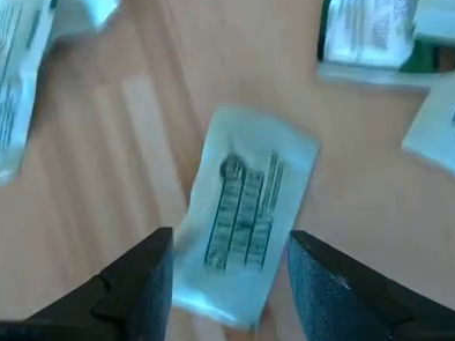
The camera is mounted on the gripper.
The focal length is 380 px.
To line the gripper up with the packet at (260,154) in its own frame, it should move 8 millimetres right and 25 millimetres up.
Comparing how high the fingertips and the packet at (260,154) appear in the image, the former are lower.
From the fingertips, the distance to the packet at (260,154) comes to 30 millimetres.
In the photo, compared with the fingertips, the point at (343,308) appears lower.
